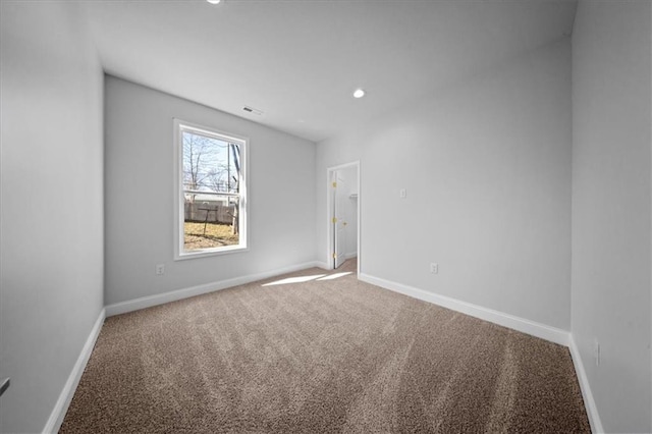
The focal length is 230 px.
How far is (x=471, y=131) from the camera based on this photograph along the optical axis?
253 centimetres

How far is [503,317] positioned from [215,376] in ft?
8.77

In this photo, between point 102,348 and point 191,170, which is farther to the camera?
point 191,170

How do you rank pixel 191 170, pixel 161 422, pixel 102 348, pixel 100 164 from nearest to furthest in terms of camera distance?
pixel 161 422
pixel 102 348
pixel 100 164
pixel 191 170

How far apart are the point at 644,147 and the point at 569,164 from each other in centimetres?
146

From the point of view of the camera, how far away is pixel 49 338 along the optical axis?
1168 mm

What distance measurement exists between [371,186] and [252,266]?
2338mm

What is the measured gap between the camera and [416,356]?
5.98ft

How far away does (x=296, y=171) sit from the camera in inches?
172

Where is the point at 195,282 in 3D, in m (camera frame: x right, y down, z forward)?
(-1.82, 0.91, 3.14)

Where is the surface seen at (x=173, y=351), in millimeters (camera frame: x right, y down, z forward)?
(-1268, 1124, 1885)

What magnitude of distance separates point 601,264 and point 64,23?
3.47 m

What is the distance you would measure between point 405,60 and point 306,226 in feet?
10.3

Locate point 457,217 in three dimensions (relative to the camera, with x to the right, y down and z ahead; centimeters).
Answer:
(154, 1, 264)

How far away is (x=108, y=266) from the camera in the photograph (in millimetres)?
2510

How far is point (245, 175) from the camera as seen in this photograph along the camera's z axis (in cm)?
364

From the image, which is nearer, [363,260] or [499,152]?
[499,152]

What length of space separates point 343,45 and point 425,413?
281 centimetres

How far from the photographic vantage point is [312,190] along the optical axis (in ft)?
15.3

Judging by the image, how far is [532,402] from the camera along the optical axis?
1.38 metres

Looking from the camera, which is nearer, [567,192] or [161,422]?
[161,422]

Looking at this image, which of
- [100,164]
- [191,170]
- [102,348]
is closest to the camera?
[102,348]

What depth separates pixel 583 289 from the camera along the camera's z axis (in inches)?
62.1
